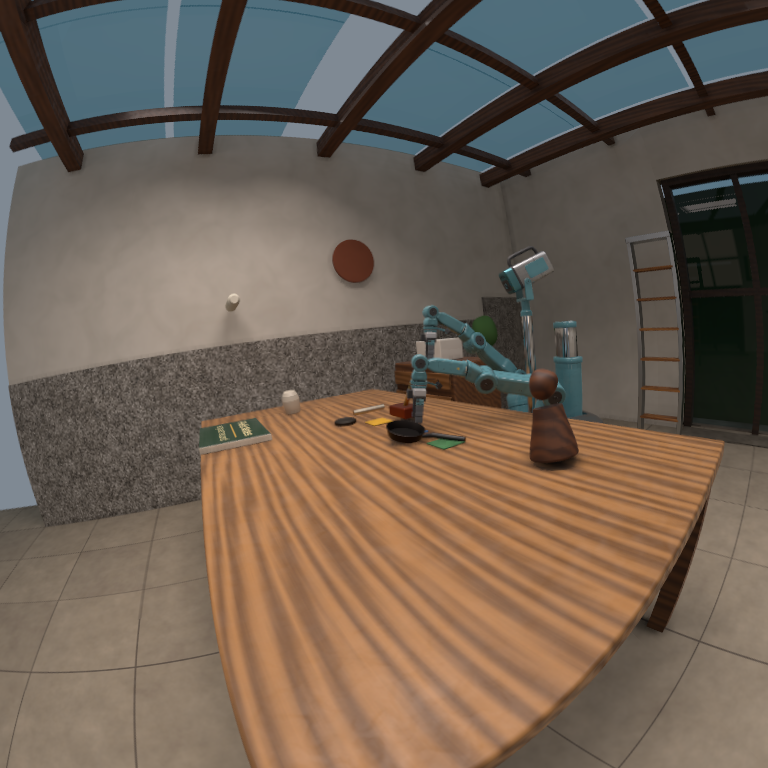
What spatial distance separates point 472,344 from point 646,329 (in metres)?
1.966

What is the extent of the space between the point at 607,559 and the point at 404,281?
340.2 cm

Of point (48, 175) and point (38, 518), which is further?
point (38, 518)

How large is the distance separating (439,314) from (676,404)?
3041 mm

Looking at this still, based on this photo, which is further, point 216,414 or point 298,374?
point 298,374

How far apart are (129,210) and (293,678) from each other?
335.3 centimetres

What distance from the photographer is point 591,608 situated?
0.360 meters

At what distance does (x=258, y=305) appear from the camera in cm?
285.4

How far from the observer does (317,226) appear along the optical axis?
3.056 m

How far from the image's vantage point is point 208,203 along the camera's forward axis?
8.314 ft

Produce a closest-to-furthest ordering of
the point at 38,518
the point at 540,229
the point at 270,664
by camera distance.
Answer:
the point at 270,664 < the point at 38,518 < the point at 540,229

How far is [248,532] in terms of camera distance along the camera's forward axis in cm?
70.9

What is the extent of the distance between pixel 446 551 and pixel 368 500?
0.299 metres

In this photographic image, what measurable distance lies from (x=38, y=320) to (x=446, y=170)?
465.8cm

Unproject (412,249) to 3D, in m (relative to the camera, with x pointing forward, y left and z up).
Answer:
(3.588, -0.309, 1.457)

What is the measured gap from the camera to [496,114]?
2.384 meters

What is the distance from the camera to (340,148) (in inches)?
121.58

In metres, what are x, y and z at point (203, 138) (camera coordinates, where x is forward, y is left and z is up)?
(2.190, 1.544, 2.100)

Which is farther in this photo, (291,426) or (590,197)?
(590,197)

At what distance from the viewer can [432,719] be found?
0.248 m

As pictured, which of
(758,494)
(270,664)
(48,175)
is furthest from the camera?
(48,175)

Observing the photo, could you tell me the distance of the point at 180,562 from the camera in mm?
1702

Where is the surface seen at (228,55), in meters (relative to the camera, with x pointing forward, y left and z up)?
(1.333, 0.972, 2.052)
